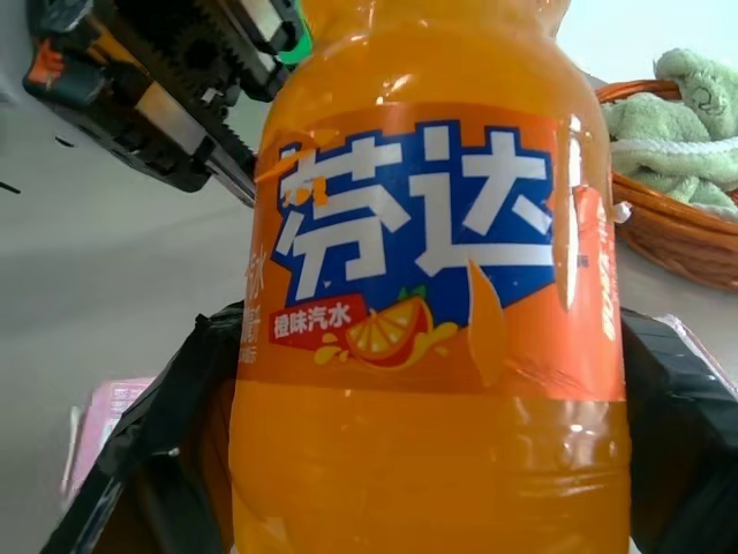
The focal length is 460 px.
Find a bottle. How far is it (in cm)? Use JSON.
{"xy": [381, 317], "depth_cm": 5.6}
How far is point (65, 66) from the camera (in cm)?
7.9
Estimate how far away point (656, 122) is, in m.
0.308
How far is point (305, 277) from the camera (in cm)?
6.0
